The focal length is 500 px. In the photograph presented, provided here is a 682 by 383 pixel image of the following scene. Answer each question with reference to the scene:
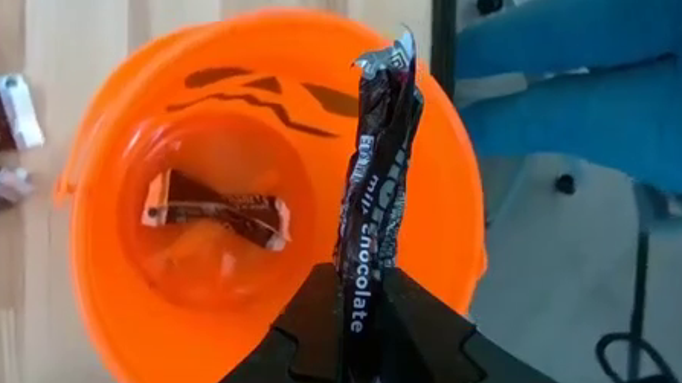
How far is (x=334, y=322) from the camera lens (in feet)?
0.251

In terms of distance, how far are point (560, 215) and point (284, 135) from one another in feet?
5.209

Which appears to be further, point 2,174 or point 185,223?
point 185,223

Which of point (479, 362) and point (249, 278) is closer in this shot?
point (479, 362)

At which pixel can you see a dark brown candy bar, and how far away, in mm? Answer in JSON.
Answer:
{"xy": [379, 185], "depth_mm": 93}

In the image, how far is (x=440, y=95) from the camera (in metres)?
0.187

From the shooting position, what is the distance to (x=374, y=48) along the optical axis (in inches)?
6.90

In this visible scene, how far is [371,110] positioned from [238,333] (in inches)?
6.87

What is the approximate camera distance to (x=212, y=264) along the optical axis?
25.8 centimetres

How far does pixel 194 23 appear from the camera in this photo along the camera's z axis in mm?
255

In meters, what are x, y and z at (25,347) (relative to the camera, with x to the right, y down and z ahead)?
(-0.148, 0.073, 0.220)

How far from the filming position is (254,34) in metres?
0.159

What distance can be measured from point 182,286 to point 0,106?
11.7cm

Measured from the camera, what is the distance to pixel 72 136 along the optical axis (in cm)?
22.7

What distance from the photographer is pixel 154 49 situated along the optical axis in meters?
0.154

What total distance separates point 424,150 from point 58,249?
0.175 m

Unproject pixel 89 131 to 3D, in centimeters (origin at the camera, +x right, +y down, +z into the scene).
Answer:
(-6.9, -1.6, 13.2)

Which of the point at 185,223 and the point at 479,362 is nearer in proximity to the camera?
the point at 479,362

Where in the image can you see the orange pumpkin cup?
(112, 229)
